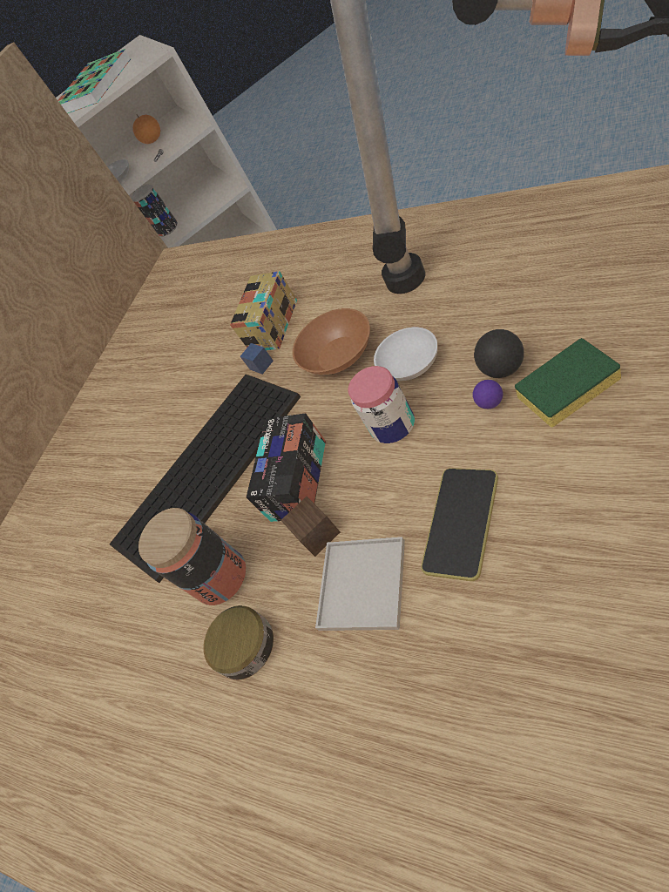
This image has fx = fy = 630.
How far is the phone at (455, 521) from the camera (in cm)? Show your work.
True span ≈ 7.1 cm
Endpoints: (432, 517), (489, 528)
Span in the image = √((489 - 432)² + (528 - 517)²) = 58 px
Distance from the camera = focal length · true span / span in the image = 630 · 7.1 / 58 = 77.1 cm
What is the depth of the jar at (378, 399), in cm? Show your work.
True span ≈ 11.1 cm
Endpoints: (363, 369), (398, 440)
Span in the image = √((398 - 363)² + (440 - 369)²) = 79 px
Distance from the camera = focal length · true span / span in the image = 630 · 11.1 / 79 = 88.5 cm
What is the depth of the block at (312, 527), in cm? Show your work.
True span ≈ 6.1 cm
Endpoints: (294, 508), (326, 542)
Span in the image = √((326 - 294)² + (542 - 508)²) = 47 px
Distance from the camera = focal length · true span / span in the image = 630 · 6.1 / 47 = 81.8 cm
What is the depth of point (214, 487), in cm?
96.2
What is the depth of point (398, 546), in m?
0.792
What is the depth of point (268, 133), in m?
3.107
